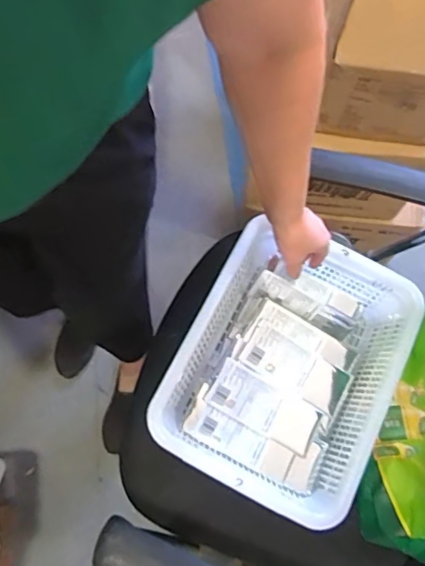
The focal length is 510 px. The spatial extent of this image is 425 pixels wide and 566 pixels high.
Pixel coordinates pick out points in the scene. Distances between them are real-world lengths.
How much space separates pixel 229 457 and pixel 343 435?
0.160 m

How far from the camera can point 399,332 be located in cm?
72.6

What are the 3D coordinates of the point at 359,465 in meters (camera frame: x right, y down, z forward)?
(0.184, 0.228, 0.651)

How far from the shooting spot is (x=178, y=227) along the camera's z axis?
1473 mm

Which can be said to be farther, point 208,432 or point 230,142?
point 230,142

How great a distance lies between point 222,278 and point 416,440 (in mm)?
336

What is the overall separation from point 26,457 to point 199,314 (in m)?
0.779

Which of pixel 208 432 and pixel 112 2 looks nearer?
pixel 112 2

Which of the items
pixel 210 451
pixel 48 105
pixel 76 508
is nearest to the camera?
pixel 48 105

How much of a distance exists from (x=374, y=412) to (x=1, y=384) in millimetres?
967

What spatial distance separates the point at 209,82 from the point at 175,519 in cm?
125.7

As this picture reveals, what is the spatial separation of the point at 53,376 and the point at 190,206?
1.977 feet

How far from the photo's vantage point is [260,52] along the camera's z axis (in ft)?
1.244

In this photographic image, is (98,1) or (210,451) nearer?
(98,1)

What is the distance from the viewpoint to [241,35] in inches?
14.37

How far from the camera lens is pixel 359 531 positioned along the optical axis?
0.727m

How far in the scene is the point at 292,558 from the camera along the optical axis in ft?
2.406

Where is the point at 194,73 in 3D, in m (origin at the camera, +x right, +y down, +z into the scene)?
(-0.054, -0.626, 1.512)

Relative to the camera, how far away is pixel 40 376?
1.303 meters

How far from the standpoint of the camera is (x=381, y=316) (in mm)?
781

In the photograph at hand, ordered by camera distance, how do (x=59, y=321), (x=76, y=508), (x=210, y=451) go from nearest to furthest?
1. (x=210, y=451)
2. (x=76, y=508)
3. (x=59, y=321)

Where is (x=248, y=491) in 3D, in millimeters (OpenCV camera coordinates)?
(46, 265, 662)

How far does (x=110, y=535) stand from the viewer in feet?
1.806
